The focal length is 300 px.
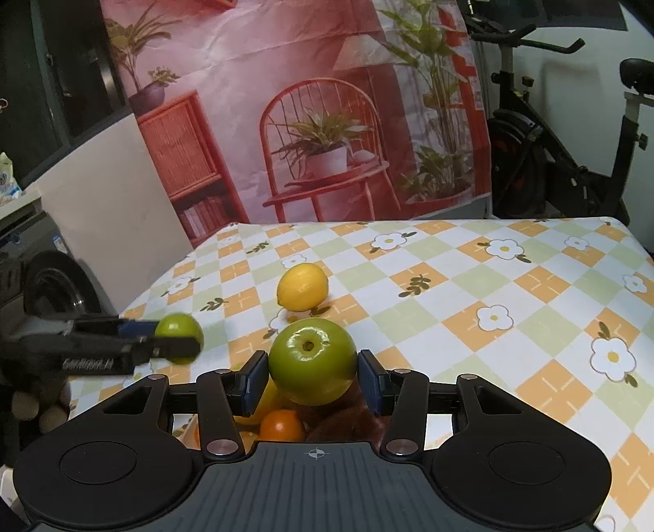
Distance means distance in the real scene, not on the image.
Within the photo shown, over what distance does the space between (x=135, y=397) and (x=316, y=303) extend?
0.293 metres

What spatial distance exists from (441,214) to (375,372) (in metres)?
1.183

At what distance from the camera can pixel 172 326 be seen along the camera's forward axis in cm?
23.2

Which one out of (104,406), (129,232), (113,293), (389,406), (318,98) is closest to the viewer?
(104,406)

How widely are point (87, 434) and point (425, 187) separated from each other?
1.199 m

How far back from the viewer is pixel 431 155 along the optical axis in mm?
1011

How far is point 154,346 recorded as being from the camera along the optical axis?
0.664 feet

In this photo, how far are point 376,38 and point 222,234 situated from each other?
822 millimetres

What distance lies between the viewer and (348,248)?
480 mm

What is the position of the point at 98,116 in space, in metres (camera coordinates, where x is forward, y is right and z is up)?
(1.000, -1.012, 0.796)

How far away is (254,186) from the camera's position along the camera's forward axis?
3.034 feet

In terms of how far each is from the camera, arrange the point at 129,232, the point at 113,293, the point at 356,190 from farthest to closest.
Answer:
the point at 113,293, the point at 129,232, the point at 356,190

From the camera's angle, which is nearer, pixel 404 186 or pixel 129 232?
pixel 404 186

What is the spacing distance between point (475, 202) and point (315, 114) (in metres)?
0.772

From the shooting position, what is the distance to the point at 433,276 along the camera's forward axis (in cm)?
35.8

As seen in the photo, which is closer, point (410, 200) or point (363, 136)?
point (363, 136)

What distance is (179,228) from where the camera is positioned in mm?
1198

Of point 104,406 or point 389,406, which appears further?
point 389,406

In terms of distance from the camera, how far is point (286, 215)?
1005mm

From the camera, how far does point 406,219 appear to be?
1.113 metres

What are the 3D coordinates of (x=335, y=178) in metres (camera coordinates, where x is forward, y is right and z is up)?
(0.978, 0.073, 0.360)

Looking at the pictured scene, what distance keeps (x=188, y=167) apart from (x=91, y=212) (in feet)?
2.048

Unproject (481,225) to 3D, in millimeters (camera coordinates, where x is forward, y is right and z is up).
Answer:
(425, 266, 96)
